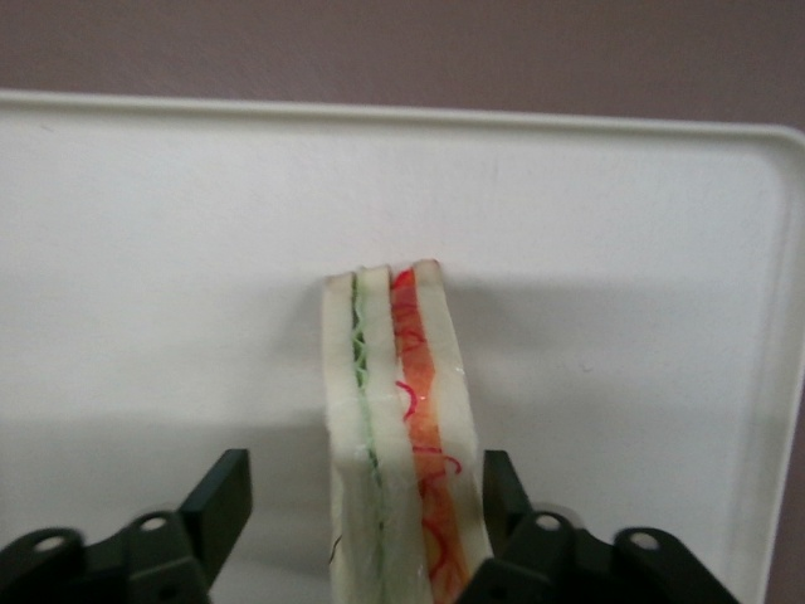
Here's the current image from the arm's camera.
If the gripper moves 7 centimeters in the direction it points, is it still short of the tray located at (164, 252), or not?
No
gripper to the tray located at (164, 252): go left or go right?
left
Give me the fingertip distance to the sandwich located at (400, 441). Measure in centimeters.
2.7
